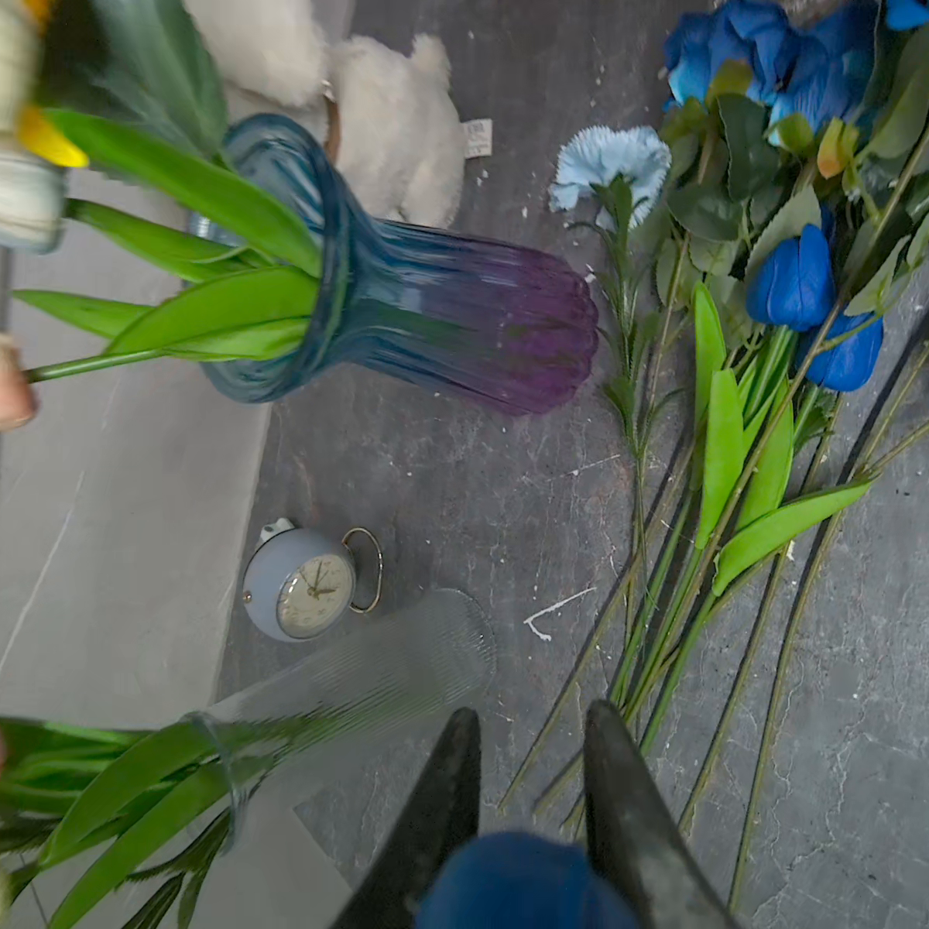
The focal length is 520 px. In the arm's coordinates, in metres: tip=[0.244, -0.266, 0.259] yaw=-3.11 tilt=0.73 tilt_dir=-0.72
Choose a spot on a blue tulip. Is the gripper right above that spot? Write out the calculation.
Blue tulip: pixel (789, 298)
Spot straight below the gripper: (761, 544)
Offset right in the image ≈ 0.021 m
Offset up in the image ≈ 0.114 m
Image right, in the arm's axes = (cos(yaw), sin(yaw)) = (cos(-3.11), sin(-3.11)) = (-1.000, -0.032)
Image up, in the arm's axes = (-sin(yaw), cos(yaw)) = (0.032, -1.000)
Move = offset right · image right + offset up · image up = 0.021 · (-1.000, -0.032) + 0.114 · (0.032, -1.000) = (-0.017, -0.115) m
Goal = tip + move = (0.244, -0.266) + (-0.017, -0.115) = (0.227, -0.381) m
Distance to move = √((-0.017)² + (-0.115)²) = 0.116 m
Lined up (within 0.02 m)? 0.116 ≥ 0.02, so no
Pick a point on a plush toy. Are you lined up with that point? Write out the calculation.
Plush toy: pixel (371, 98)
Spot straight below the gripper: (761, 544)
Offset right in the image ≈ -0.225 m
Offset up in the image ≈ 0.269 m
Image right, in the arm's axes = (cos(yaw), sin(yaw)) = (cos(-3.11), sin(-3.11)) = (-1.000, -0.032)
Image up, in the arm's axes = (-sin(yaw), cos(yaw)) = (0.032, -1.000)
Move = offset right · image right + offset up · image up = -0.225 · (-1.000, -0.032) + 0.269 · (0.032, -1.000) = (0.234, -0.262) m
Goal = tip + move = (0.244, -0.266) + (0.234, -0.262) = (0.478, -0.528) m
Distance to move = √(0.234² + (-0.262)²) = 0.351 m
Lined up (within 0.02 m)? 0.351 ≥ 0.02, so no
